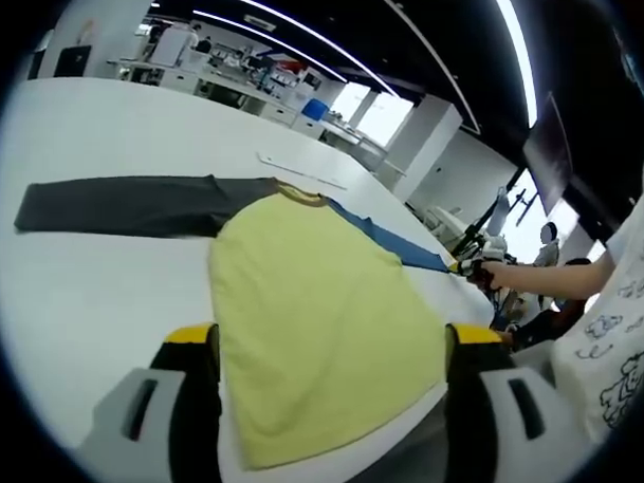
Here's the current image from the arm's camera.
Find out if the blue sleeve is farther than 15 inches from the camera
Yes

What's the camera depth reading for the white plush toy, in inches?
Not in frame

